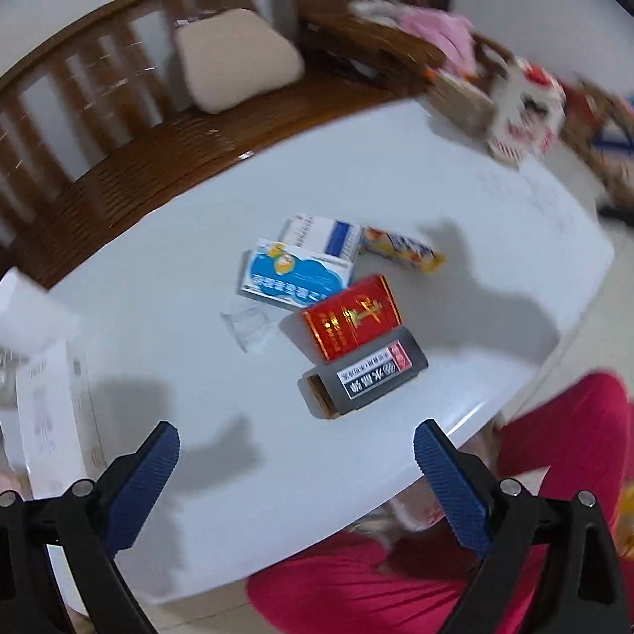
Depth reading at the white tissue? Use inches. Format: JSON
=> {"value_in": 10.7}
Determine the physical width of the red box. Use inches. Format: JSON
=> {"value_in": 2.1}
Can you estimate how long the red box is? Use inches. Format: JSON
=> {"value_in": 3.3}
